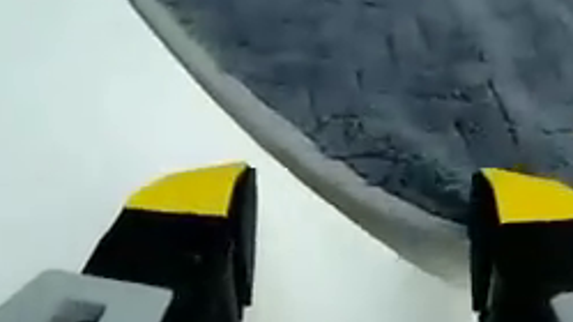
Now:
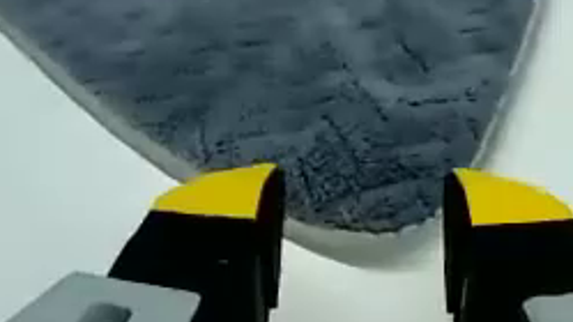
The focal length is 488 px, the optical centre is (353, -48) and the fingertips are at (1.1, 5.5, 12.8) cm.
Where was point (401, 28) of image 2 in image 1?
[531, 28]
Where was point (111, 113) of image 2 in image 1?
[198, 48]
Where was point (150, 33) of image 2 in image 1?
out of view
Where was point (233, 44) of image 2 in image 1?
[348, 2]
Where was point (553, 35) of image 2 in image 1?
out of view
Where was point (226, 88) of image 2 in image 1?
[341, 51]
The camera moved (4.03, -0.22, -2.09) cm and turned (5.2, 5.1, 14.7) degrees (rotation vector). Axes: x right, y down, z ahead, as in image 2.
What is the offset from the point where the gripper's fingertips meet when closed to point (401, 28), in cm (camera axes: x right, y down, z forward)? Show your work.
In image 1: (531, 28)
Lens distortion: small
Corrected for the turn = (531, 28) rotated by (-5.2, -5.1, -14.7) degrees = (504, 29)
Shift in x = 504 − 401 = 103 px
Pixels from centre = 504 − 353 = 151 px
Depth = (focal length × move right − pixels from centre × move ahead) / shift = (488 × 4.03 − 151 × (-2.09)) / 103 = (1966.64 − (-315.59)) / 103 = 2282.23 / 103 = 22.2 cm
Right of the camera = (x − centre x) × depth / focal length = (401 − 353) × 22.2 / 488 = 2.2 cm
Down from the camera = (y − centre y) × depth / focal length = (28 − (-48)) × 22.2 / 488 = 3.5 cm
From the fingertips = (right, down, depth) − fingertips = (2.2, 3.5, 22.2) − (1.1, 5.5, 12.8) = (1.1, -2.0, 9.4) cm
Is that point where the fingertips would close? no
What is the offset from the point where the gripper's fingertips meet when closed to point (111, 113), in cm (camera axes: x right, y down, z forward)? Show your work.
In image 1: (198, 48)
Lens distortion: too large to triangulate
Depth ≈ 18.3 cm
Right of the camera ≈ -10.4 cm
Down from the camera ≈ 6.9 cm
From the fingertips = (right, down, depth) − fingertips = (-10.4, 6.9, 18.3) − (1.1, 5.5, 12.8) = (-11.5, 1.4, 5.5) cm
Is that point where the fingertips would close? no
